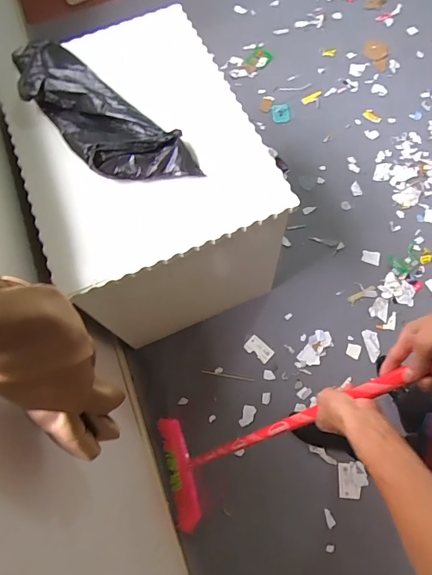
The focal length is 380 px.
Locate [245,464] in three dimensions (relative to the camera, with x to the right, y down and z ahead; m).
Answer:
(0.097, 0.580, 1.229)

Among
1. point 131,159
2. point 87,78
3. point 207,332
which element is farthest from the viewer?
point 207,332

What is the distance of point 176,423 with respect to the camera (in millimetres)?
1249

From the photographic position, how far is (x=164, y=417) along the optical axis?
129.5cm

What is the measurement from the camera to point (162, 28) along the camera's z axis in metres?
1.125

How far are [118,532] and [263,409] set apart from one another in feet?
1.855

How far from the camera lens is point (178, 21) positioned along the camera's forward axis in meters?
1.116

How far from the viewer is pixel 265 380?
1.338m

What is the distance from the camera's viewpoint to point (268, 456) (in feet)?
4.052

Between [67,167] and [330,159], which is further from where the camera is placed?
[330,159]

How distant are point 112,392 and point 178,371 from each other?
756 mm

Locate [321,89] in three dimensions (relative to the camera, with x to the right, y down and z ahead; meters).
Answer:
(0.515, -0.962, 1.817)

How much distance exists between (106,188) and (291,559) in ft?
3.964

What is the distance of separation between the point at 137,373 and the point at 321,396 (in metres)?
0.913

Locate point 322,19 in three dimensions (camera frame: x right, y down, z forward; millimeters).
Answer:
(571, -1440, 2001)

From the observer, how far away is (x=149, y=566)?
1012mm

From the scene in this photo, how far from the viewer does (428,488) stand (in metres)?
0.389

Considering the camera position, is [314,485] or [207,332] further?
[207,332]

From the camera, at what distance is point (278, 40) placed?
1994 mm

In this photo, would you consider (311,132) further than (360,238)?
Yes

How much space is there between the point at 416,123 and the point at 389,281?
0.813 metres

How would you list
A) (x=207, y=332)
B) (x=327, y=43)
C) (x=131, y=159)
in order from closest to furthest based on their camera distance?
(x=131, y=159) < (x=207, y=332) < (x=327, y=43)

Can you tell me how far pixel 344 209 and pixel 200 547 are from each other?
132.7 centimetres
